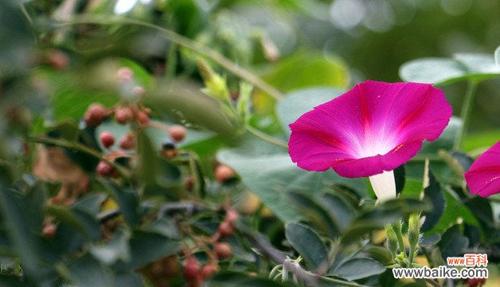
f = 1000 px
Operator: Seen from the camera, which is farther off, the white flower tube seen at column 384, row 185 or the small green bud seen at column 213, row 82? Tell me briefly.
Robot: The small green bud is the more distant one.
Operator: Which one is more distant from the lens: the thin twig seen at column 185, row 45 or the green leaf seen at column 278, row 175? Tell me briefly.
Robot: The thin twig is the farther one.
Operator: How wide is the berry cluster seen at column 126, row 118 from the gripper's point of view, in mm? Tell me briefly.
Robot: 44 millimetres, roughly.
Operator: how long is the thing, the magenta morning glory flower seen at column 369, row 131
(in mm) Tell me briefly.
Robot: Around 62 millimetres, longest side.
